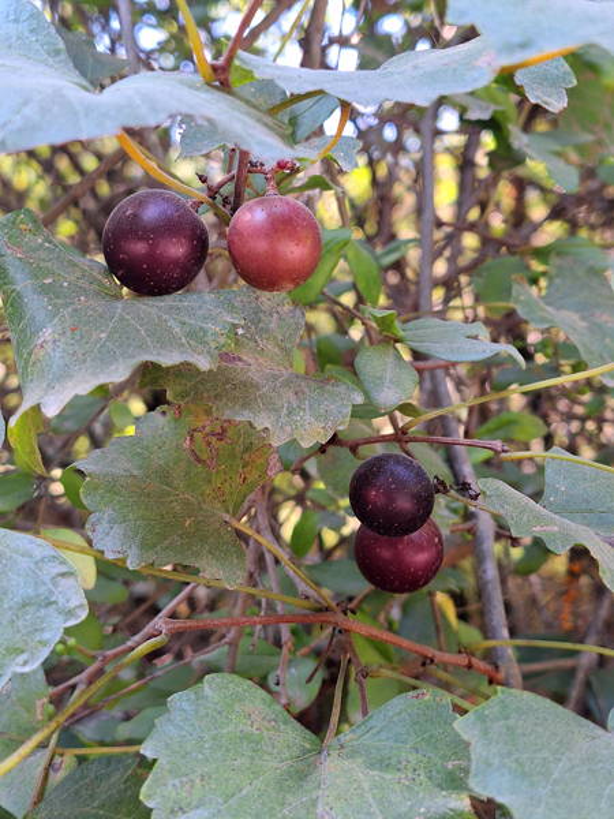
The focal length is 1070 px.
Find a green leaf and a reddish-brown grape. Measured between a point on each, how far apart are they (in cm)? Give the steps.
Green leaf: pixel (395, 75), depth ~ 17.9 cm
Reddish-brown grape: pixel (154, 243), depth ~ 19.8 cm
Gap in the image plane ~ 4.9 cm
Depth gap = 19.8 - 17.9 = 1.9 cm
Total distance = sqrt(gap in the image plane**2 + depth gap**2) = sqrt(4.9**2 + 1.9**2) = 5.3 cm
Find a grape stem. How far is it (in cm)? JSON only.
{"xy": [334, 623], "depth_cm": 21.3}
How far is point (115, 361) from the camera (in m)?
0.181
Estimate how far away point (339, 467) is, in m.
0.272
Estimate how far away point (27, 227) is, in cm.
20.2
